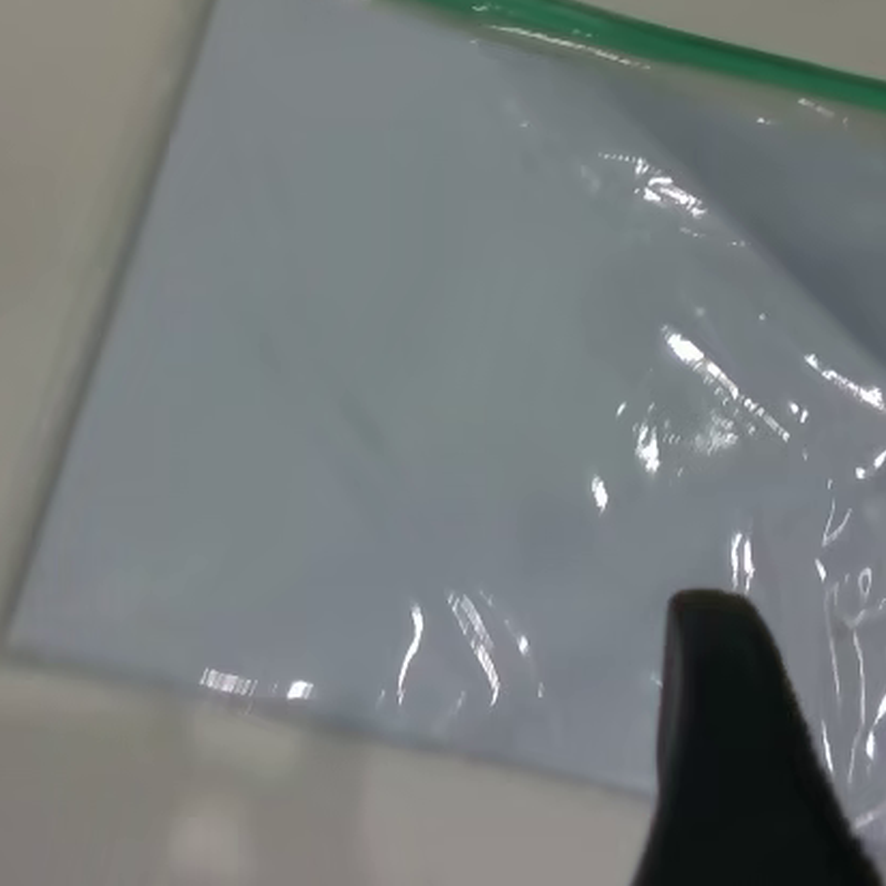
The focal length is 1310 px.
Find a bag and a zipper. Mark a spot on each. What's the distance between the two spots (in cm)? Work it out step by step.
Bag: at (468, 374), depth ≈ 38.9 cm
Zipper: at (618, 24), depth ≈ 42.1 cm
Gap in the image plane ≈ 12.2 cm
Depth gap = 42.1 − 38.9 = 3.2 cm
Straight-line distance = √(gap in the image plane² + depth gap²) = √(12.2² + 3.2²) = 12.6 cm
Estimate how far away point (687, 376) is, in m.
0.401
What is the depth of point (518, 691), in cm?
37.0
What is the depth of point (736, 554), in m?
0.394
